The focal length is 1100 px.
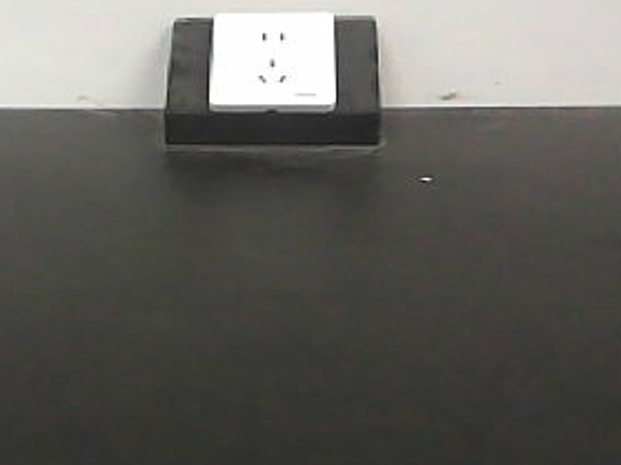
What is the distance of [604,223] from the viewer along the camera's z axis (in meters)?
0.642

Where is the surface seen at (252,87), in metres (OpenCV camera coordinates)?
(-0.040, -0.099, 0.763)

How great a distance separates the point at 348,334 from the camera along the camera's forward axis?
1.683 feet

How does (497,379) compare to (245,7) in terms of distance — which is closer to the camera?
(497,379)

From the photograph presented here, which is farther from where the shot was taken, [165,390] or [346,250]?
[346,250]

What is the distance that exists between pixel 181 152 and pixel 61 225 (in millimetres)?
146

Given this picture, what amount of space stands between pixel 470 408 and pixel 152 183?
0.304 metres

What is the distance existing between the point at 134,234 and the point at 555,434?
273mm

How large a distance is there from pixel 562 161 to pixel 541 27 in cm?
13.7

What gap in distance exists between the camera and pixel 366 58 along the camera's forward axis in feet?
2.582

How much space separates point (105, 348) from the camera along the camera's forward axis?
49.5 cm

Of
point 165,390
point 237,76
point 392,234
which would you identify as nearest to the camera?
point 165,390

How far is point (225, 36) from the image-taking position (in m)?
0.794

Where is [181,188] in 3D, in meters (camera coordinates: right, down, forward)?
(-0.081, -0.028, 0.687)

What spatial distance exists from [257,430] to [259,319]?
9.6 centimetres

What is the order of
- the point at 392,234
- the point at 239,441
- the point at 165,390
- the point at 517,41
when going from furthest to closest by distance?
the point at 517,41 > the point at 392,234 > the point at 165,390 > the point at 239,441

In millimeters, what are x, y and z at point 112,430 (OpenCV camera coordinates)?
(-79, 80, 432)

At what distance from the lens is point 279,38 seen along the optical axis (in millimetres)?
792

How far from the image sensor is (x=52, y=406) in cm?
44.8

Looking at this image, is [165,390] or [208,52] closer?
[165,390]

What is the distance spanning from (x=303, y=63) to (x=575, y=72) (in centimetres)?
20.8

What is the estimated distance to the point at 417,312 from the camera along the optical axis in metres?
0.536

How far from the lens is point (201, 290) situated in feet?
1.814
